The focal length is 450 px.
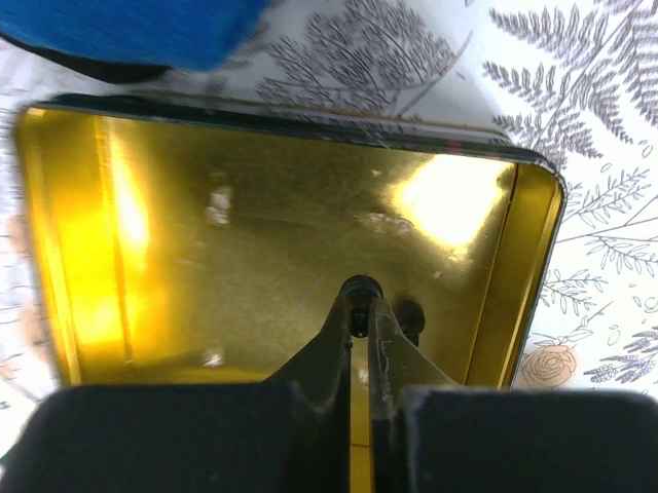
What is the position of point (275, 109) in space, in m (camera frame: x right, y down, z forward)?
(-0.021, -0.055, 0.182)

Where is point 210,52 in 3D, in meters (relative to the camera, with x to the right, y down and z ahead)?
(-0.027, -0.045, 0.105)

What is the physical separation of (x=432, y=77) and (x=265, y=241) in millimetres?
98

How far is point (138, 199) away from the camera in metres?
0.200

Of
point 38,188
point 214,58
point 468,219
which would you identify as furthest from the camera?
point 468,219

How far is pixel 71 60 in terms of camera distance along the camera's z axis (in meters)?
0.181

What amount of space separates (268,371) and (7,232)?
0.137 m

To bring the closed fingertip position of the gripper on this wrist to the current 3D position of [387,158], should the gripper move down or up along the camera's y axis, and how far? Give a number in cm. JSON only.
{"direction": "up", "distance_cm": 5.6}

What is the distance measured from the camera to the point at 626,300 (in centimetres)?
19.6

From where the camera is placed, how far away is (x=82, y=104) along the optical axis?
0.458 ft

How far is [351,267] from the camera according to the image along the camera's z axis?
201mm

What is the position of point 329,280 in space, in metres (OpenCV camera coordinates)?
(0.001, 0.016, 0.205)

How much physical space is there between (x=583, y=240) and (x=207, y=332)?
0.593 ft

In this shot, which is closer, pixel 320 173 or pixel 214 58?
pixel 214 58

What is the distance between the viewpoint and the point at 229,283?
0.211m

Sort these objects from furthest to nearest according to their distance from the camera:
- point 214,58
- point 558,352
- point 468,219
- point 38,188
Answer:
point 558,352, point 468,219, point 38,188, point 214,58

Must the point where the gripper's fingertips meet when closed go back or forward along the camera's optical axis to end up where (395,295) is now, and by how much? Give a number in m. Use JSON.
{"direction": "forward", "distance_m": 0.055}

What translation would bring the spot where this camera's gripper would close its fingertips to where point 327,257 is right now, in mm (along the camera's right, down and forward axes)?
(-12, -15, 52)

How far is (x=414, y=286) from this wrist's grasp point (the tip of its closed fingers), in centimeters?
5.9

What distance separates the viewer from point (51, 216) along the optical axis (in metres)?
0.156

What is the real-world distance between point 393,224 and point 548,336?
9.6 centimetres

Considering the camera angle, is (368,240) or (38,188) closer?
(38,188)

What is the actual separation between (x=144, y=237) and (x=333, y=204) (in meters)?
0.087

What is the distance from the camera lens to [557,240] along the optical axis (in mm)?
189

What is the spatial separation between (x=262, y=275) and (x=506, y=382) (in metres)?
0.115

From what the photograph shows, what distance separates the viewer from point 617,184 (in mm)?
177

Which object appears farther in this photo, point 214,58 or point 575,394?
point 214,58
